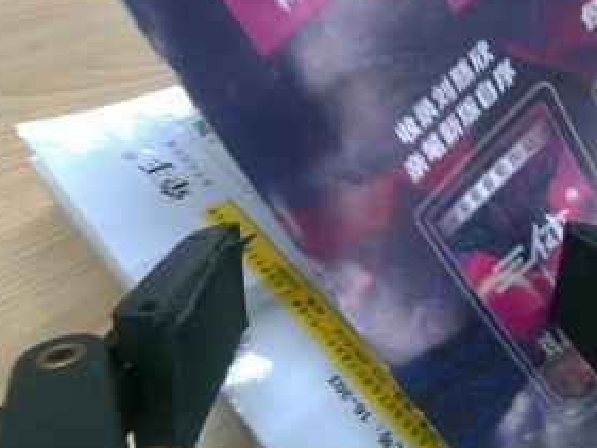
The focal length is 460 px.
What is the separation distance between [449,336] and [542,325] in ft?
0.068

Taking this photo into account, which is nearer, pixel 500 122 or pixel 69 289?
pixel 500 122

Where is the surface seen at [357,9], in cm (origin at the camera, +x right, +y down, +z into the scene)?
(1.2, -4.3, 9.1)

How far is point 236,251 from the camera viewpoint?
93 millimetres

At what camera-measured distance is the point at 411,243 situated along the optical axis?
0.328ft

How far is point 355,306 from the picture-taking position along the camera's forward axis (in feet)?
0.330

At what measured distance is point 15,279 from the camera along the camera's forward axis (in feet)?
0.461

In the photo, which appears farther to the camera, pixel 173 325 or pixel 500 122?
pixel 500 122

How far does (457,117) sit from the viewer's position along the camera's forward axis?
0.098m

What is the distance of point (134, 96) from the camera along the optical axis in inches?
7.34

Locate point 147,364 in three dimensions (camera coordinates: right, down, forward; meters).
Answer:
(-0.021, 0.020, 0.068)

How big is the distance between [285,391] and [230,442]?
0.026 metres

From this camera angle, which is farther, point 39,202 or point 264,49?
point 39,202

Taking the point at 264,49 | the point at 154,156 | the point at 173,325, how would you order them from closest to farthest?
the point at 173,325, the point at 264,49, the point at 154,156

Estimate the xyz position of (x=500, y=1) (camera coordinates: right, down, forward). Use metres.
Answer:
(0.043, -0.048, 0.094)

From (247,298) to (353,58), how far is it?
0.061m

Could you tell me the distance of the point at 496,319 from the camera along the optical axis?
0.336 ft

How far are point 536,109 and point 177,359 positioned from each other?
0.297ft

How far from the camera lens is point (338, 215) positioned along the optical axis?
98 millimetres

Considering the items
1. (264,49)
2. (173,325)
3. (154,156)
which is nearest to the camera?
(173,325)

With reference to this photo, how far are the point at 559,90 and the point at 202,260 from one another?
0.284ft

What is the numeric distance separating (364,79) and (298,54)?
14 mm

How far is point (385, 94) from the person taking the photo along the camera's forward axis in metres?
0.095
